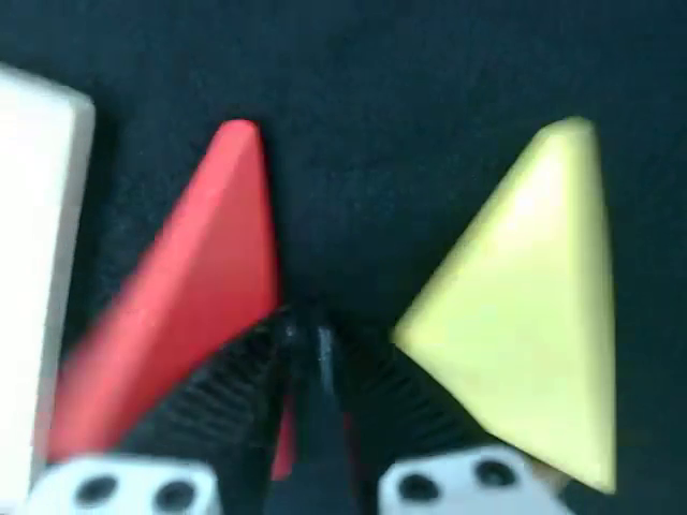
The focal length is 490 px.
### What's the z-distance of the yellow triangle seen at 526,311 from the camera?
Roughly 11.1 cm

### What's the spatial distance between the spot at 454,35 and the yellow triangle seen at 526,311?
Roughly 6.1 cm

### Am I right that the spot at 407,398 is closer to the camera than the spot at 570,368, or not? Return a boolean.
True

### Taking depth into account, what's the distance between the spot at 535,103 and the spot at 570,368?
Roughly 6.3 cm

